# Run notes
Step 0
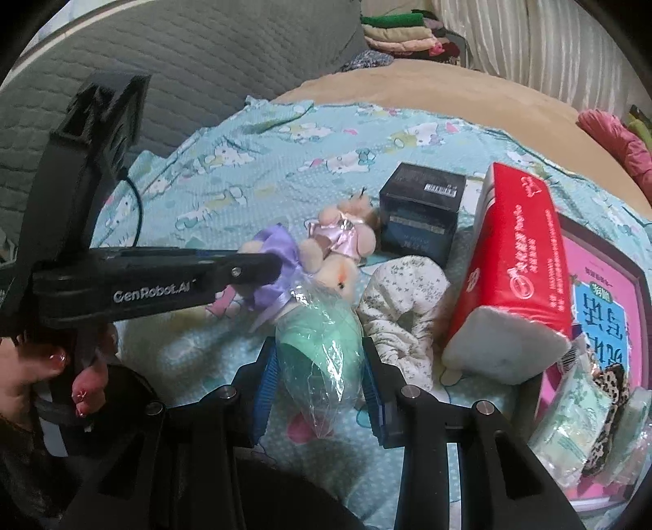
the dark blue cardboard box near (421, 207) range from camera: 0.200m.
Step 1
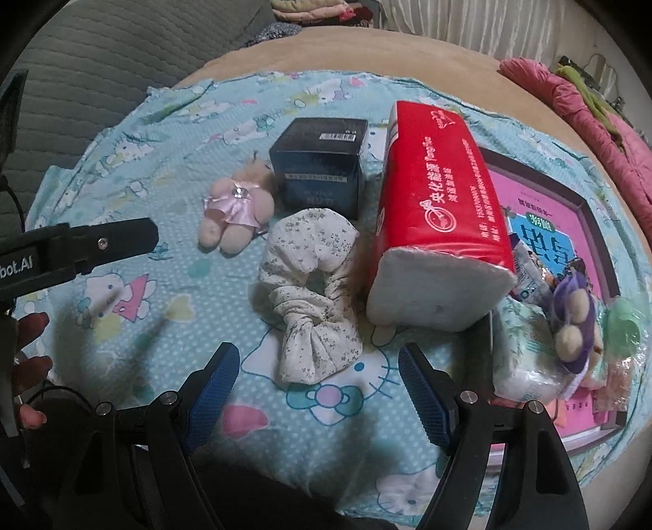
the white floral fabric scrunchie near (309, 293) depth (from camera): 0.153m.
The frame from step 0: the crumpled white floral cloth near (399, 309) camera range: 0.158m.
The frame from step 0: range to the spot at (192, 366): 0.206m.
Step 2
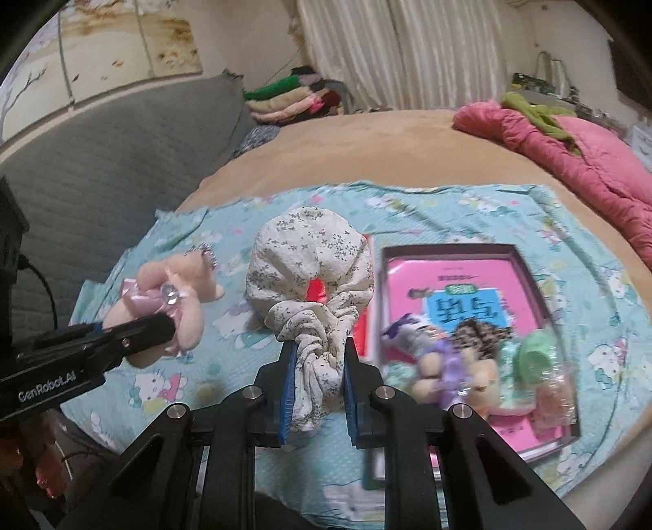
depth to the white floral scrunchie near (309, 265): 0.113m.
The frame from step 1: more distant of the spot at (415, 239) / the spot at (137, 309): The spot at (137, 309).
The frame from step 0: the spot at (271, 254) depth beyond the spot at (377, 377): 0.078m.
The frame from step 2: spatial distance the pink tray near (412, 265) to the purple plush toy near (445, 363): 0.206m.
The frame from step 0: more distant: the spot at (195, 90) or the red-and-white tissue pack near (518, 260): The spot at (195, 90).
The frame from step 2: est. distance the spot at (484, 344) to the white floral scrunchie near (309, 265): 0.213m.
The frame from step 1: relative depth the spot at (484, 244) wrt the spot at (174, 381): -0.056m.
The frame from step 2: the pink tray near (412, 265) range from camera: 0.357m.
